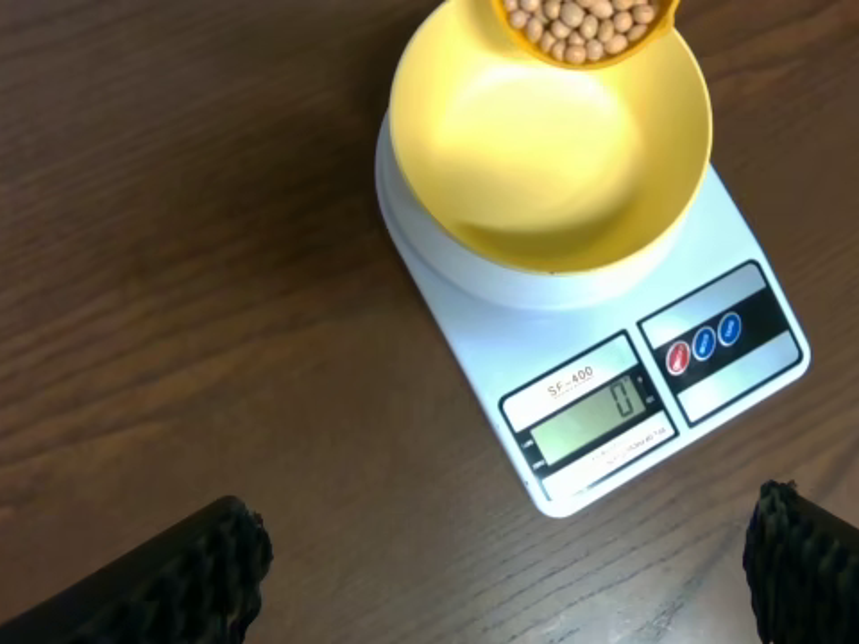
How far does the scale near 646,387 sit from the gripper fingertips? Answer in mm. 183 millimeters away.
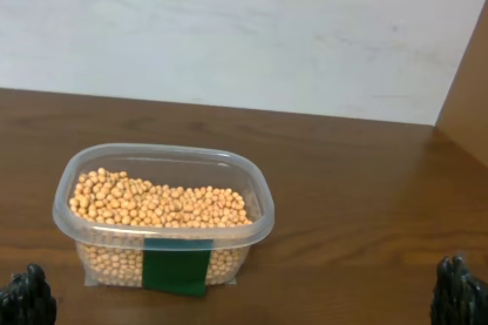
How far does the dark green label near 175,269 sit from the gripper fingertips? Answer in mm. 190 millimeters away.
